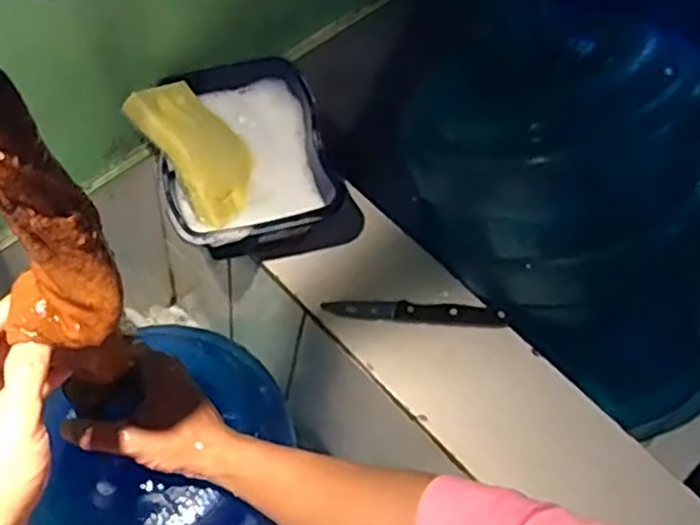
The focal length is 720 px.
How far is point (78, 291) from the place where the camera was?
1.135ft

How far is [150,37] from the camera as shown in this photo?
2.229 ft

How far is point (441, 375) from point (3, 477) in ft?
1.431

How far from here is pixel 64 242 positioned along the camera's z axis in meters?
0.324

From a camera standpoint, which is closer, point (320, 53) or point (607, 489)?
point (607, 489)

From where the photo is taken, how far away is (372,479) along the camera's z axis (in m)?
0.457

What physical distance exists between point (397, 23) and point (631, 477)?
630 mm

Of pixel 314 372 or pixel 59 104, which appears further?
pixel 314 372

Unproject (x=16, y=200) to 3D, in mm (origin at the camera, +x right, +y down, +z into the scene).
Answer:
(-146, -27, 293)

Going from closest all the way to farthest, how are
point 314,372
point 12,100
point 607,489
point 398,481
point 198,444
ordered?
1. point 12,100
2. point 398,481
3. point 198,444
4. point 607,489
5. point 314,372

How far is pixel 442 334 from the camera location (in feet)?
2.289

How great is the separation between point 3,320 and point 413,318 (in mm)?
417

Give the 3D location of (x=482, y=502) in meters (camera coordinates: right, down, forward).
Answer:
(0.069, 0.132, 0.411)

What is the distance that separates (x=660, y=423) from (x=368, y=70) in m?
0.566

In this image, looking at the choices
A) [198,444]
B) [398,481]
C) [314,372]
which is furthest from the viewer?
[314,372]

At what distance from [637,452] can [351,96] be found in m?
0.589

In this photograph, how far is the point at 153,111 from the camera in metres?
0.645

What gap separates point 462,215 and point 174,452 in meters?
0.341

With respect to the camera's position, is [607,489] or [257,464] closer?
[257,464]

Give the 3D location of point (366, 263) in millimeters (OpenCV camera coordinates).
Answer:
(12, 1, 728)

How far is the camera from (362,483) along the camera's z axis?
0.454 metres

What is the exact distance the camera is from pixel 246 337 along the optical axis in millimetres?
1007

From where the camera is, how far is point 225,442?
0.508m
